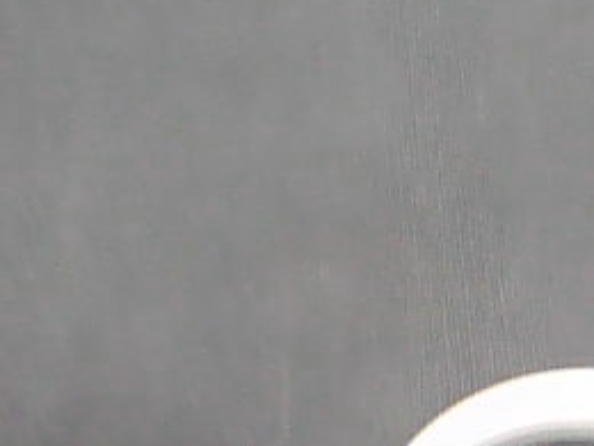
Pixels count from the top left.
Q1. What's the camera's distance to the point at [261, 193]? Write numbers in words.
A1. four hundred ninety-one millimetres

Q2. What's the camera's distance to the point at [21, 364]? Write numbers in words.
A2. four hundred thirty-seven millimetres

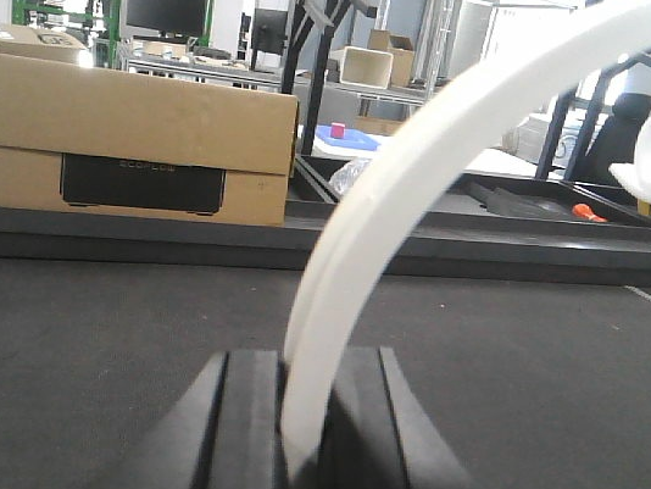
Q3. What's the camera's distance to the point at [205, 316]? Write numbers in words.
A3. eight hundred twenty-two millimetres

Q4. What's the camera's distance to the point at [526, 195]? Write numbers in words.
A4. one thousand nine hundred thirty-eight millimetres

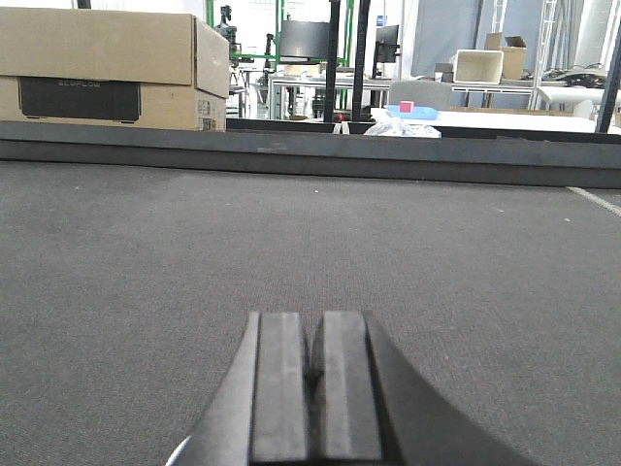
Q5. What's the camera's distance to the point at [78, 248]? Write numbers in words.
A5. five hundred seventy-two millimetres

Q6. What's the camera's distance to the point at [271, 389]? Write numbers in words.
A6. eighty-six millimetres

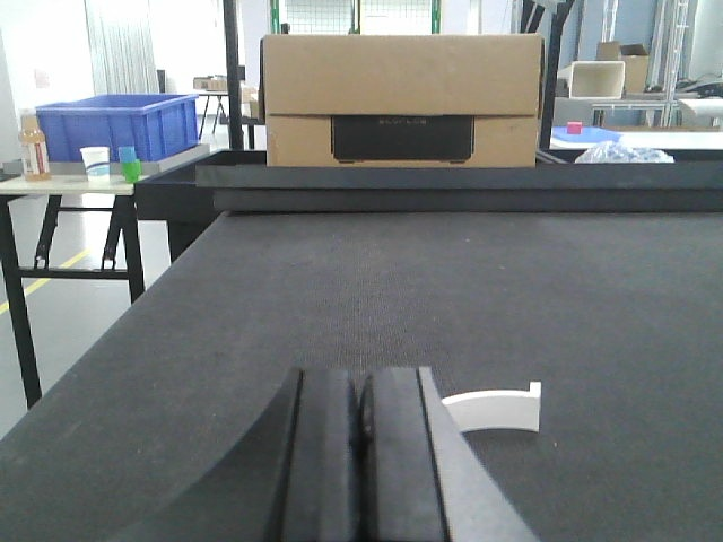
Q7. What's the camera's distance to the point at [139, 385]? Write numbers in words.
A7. four hundred forty-six millimetres

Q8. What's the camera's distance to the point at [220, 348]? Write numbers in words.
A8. five hundred one millimetres

